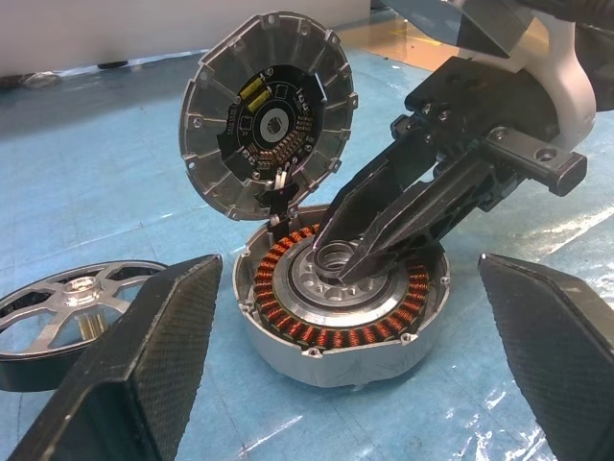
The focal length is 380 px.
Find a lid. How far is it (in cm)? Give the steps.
Position in the image: (271, 100)
Opposite edges: (193, 184), (340, 48)
Span in the image = sqrt((340 - 193)^2 + (184 - 48)^2) = 200 px
Physical span: about 8.6 cm
Distance from the camera = focal length * physical span / span in the image = 380 * 8.6 / 200 = 16.3 cm
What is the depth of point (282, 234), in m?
0.20
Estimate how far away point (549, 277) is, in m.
0.08
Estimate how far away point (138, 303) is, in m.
0.07
